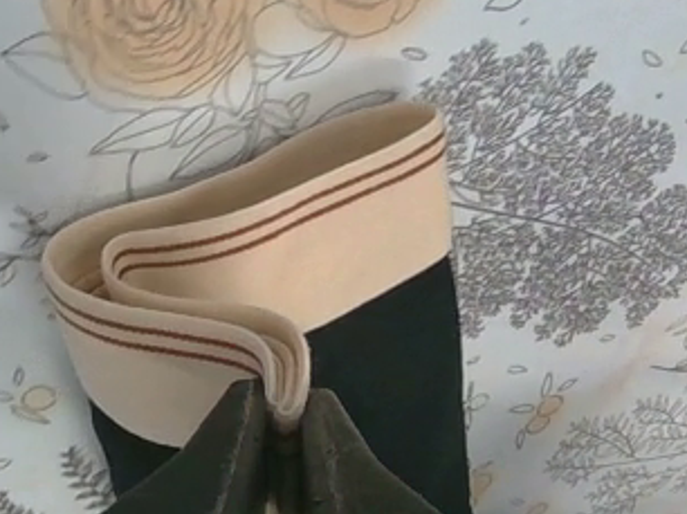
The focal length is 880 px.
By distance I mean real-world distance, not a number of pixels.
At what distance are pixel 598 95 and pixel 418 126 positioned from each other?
0.056 meters

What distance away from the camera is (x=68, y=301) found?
0.514ft

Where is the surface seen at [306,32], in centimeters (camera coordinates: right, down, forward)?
(-0.7, -4.3, 17.1)

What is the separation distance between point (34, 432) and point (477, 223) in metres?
0.117

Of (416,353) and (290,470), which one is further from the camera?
(416,353)

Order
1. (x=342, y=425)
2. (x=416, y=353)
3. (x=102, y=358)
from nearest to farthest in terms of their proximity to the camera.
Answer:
(x=342, y=425) → (x=102, y=358) → (x=416, y=353)

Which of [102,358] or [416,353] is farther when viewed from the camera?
[416,353]

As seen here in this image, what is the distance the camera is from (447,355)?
235mm

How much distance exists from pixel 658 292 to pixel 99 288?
17.9 cm

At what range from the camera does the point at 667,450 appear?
0.338 metres

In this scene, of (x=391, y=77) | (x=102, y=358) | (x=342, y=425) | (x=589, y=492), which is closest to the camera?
(x=342, y=425)

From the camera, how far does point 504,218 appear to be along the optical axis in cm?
22.5

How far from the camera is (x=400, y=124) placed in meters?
0.184

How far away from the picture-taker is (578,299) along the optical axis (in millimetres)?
258

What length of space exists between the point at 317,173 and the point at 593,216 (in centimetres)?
9.4

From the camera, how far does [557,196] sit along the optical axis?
229mm

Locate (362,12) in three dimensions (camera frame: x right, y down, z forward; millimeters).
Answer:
(4, -47, 174)

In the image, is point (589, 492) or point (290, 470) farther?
point (589, 492)

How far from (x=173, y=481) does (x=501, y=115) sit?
0.134 meters

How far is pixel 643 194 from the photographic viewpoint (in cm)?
24.3

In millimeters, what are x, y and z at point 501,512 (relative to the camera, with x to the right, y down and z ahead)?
(56, 90, 310)

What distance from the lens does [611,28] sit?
205 millimetres
